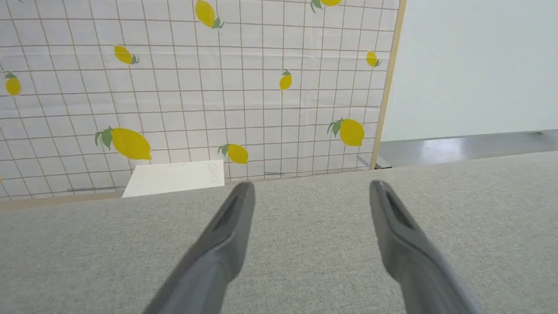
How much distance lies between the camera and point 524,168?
14.28 inches

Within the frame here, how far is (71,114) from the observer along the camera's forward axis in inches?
27.40

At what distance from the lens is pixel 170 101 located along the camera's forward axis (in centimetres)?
72.9

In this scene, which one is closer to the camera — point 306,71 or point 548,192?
point 548,192

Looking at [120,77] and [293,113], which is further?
[293,113]

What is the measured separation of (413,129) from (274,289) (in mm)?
1087

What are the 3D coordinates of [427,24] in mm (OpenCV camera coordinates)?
(483, -435, 946)

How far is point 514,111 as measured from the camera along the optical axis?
119.4cm

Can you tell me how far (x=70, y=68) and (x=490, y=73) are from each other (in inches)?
52.25

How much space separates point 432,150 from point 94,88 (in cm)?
117.0

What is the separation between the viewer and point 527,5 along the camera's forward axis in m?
0.987

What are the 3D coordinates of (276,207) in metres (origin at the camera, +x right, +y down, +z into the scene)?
(-0.003, 0.048, 0.278)

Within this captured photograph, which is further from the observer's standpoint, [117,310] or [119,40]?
[119,40]

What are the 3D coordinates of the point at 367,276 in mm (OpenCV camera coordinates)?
(61, 83, 198)

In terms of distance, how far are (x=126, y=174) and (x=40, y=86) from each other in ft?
0.862

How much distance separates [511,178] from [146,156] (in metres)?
0.761

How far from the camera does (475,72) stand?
3.494 ft

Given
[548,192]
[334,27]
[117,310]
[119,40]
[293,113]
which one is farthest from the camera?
[293,113]

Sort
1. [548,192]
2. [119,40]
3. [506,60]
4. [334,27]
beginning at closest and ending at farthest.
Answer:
[548,192]
[119,40]
[334,27]
[506,60]

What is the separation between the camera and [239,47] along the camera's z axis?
703 millimetres

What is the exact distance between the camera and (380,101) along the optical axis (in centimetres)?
83.4

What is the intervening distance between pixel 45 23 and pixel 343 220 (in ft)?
2.305

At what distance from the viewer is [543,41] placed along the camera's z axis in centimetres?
106.5
